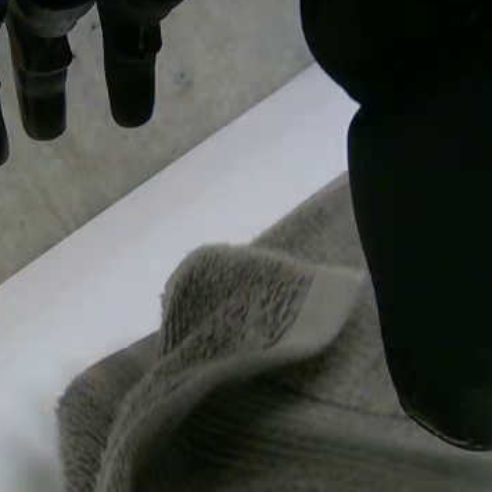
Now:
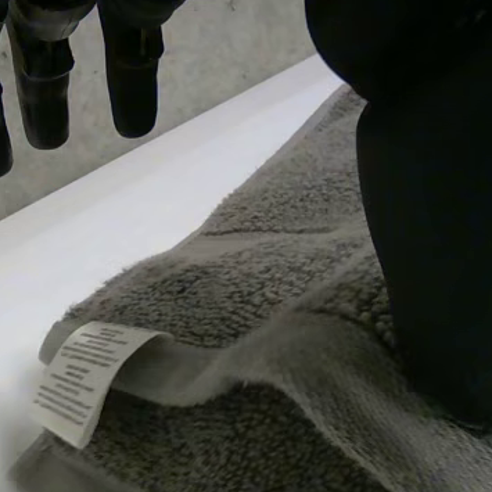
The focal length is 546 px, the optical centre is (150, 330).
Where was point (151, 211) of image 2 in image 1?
[280, 186]
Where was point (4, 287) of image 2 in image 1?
[144, 279]
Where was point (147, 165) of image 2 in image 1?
[234, 151]
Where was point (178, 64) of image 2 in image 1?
[237, 52]
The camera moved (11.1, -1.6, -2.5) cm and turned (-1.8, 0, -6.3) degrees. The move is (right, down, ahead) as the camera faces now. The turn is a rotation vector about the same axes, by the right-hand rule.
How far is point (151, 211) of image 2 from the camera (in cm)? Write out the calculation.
In image 1: (280, 186)
Lens distortion: small
Corrected for the turn = (280, 186) rotated by (1.8, 0, 6.3) degrees = (297, 183)
Shift in x = 297 - 151 = 146 px
Pixels from centre = 297 - 150 = 147 px
Depth = (focal length · move right - pixels from centre · move ahead) / shift = (546 · 11.1 - 147 · (-2.5)) / 146 = (6060.6 - (-367.5)) / 146 = 6428.1 / 146 = 44.0 cm
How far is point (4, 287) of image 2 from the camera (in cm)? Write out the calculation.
In image 1: (144, 279)
Lens distortion: small
Corrected for the turn = (144, 279) rotated by (1.8, 0, 6.3) degrees = (151, 261)
Shift in x = 151 - 4 = 147 px
Pixels from centre = 151 - 150 = 1 px
Depth = (focal length · move right - pixels from centre · move ahead) / shift = (546 · 11.1 - 1 · (-2.5)) / 147 = (6060.6 - (-2.5)) / 147 = 6063.1 / 147 = 41.2 cm
